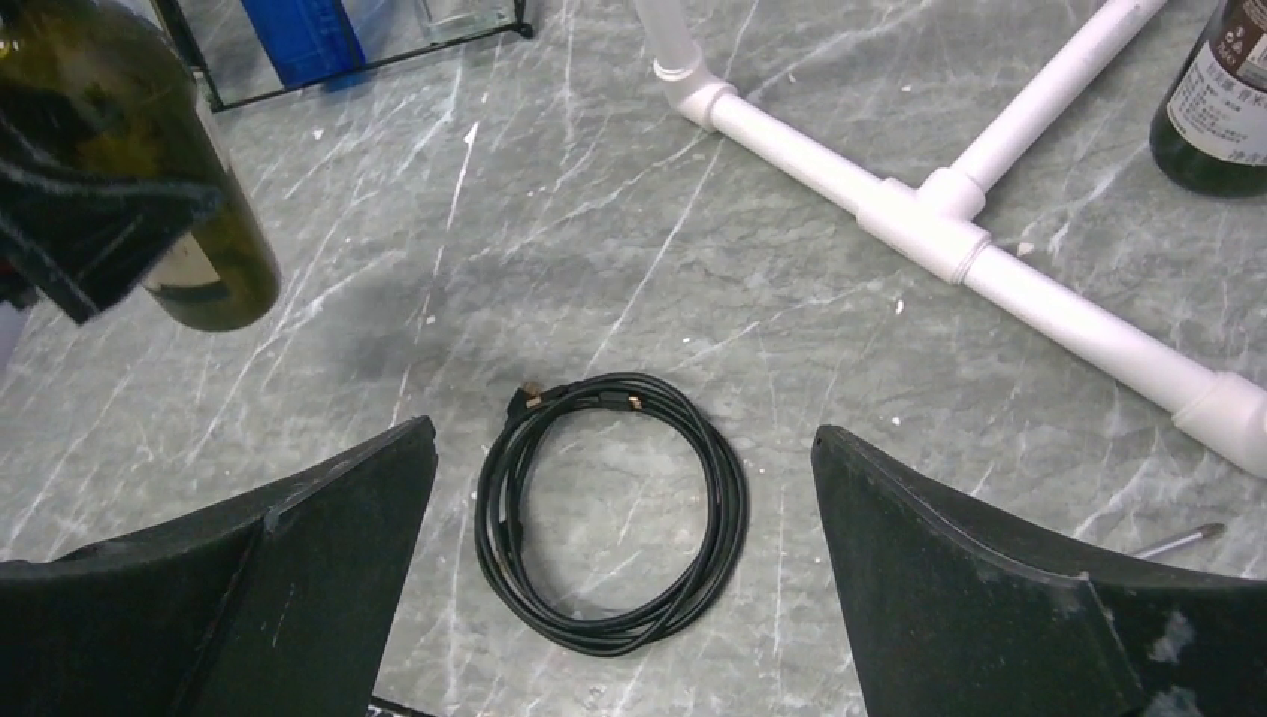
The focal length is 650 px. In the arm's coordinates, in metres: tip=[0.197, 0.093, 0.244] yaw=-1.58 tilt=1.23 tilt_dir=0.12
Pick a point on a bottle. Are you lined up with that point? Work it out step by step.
Bottle: pixel (103, 105)
Spot straight below the gripper: (783, 524)
Gap right in the image ≈ -0.224 m
Gap up in the image ≈ 0.150 m
Image right, in the arm's axes = (cos(yaw), sin(yaw)) = (cos(-1.58), sin(-1.58)) = (-0.009, -1.000)
Image up, in the arm's axes = (-sin(yaw), cos(yaw)) = (1.000, -0.009)
Move = gap right × image right + gap up × image up = -0.224 × (-0.009, -1.000) + 0.150 × (1.000, -0.009) = (0.152, 0.223) m
Goal = tip + move = (0.197, 0.093) + (0.152, 0.223) = (0.349, 0.316) m
Length of the move = √(0.152² + 0.223²) = 0.270 m
Lined up (within 0.02 m)? 0.270 ≥ 0.02, so no
